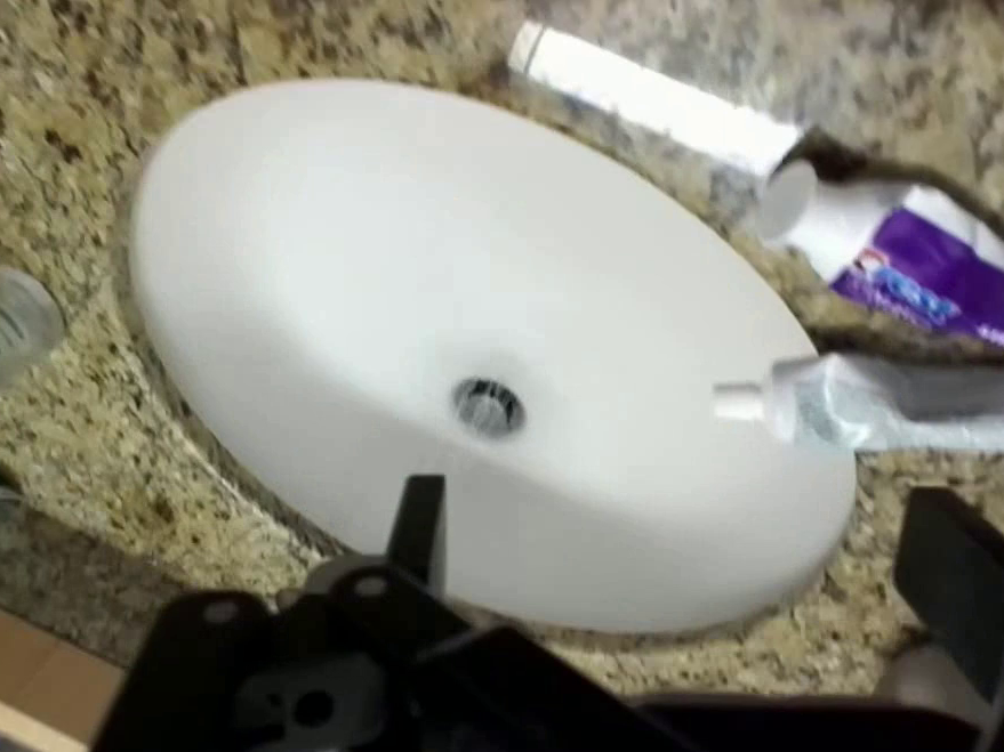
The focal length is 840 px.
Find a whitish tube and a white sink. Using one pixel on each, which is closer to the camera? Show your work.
Whitish tube: at (994, 411), depth ≈ 32.0 cm
White sink: at (343, 227), depth ≈ 41.1 cm
Depths: 32.0 < 41.1
Closer: whitish tube
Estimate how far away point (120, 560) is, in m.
0.66
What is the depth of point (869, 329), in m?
0.34
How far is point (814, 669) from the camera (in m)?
0.48
